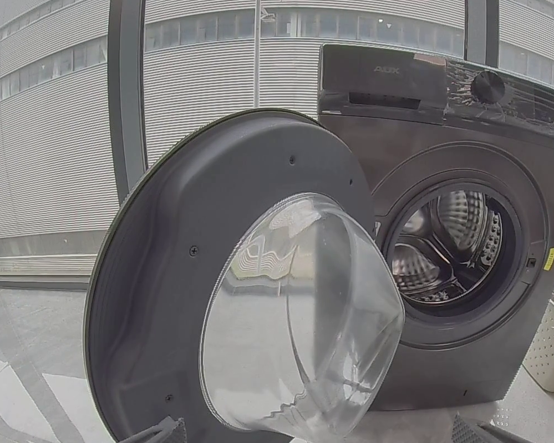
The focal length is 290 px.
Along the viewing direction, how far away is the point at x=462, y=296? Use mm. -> 590 millimetres
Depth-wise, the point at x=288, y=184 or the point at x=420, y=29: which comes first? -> The point at x=288, y=184
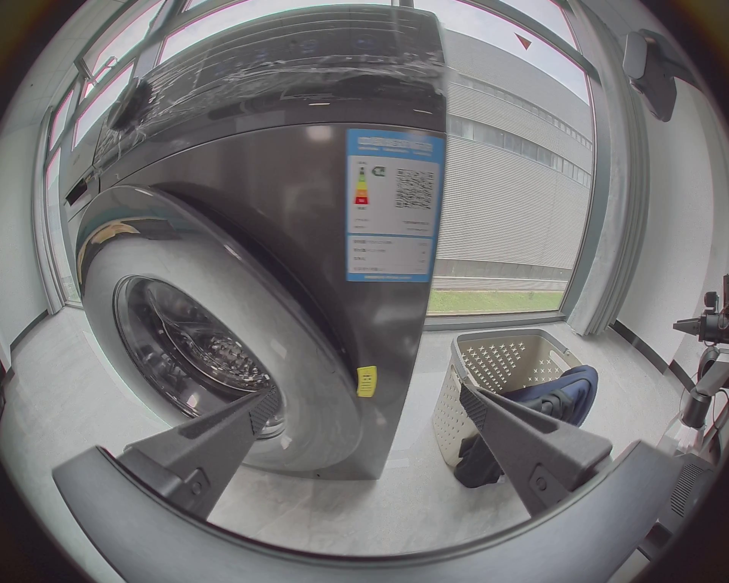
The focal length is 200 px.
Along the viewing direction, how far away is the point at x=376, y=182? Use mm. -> 122 millimetres
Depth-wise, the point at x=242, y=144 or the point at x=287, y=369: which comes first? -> The point at x=242, y=144
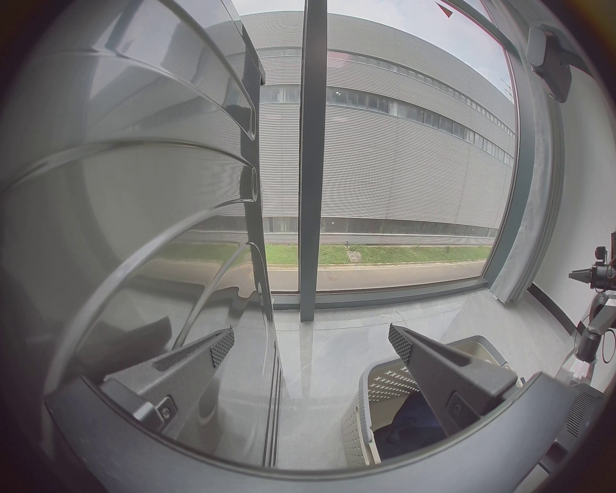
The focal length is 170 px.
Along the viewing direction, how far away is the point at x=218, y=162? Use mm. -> 115 millimetres
